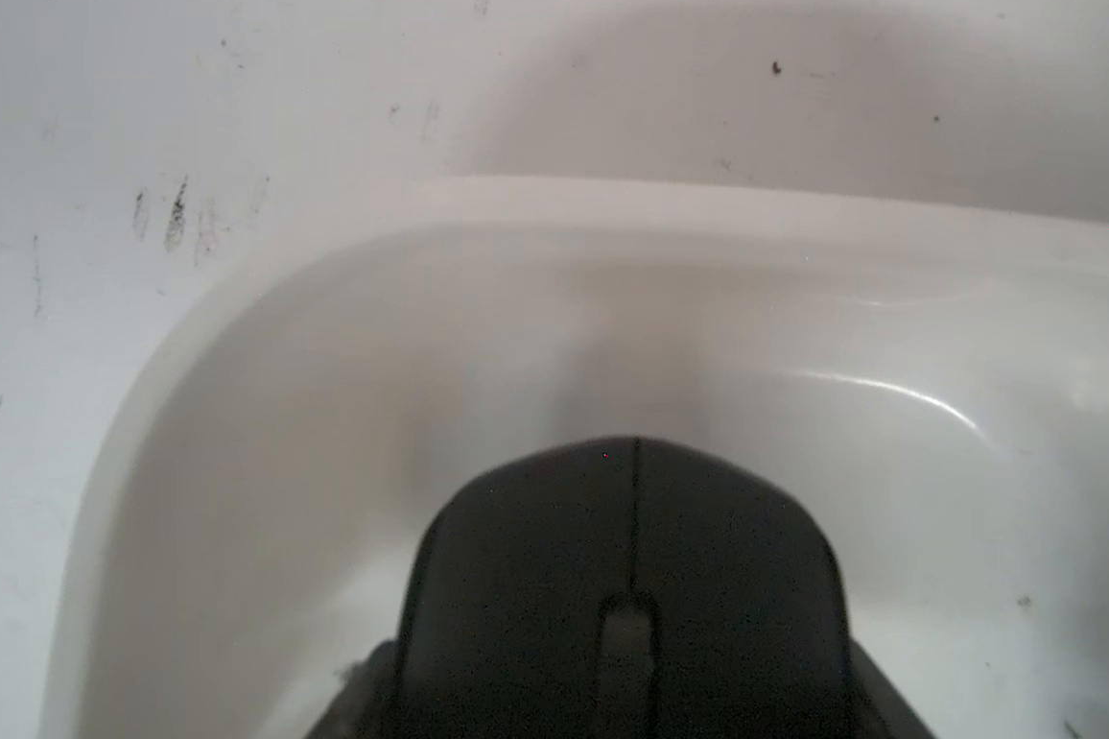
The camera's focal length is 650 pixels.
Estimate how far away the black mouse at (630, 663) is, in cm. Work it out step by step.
True size ≈ 5.4 cm
Opposite edges: (394, 665), (850, 663)
Size in the image = sqrt((850 - 394)^2 + (665 - 663)^2) = 456 px
Distance from the camera = focal length * true size / size in the image = 650 * 5.4 / 456 = 7.7 cm
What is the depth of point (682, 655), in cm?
7.3
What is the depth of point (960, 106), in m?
0.141
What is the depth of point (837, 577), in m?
0.083
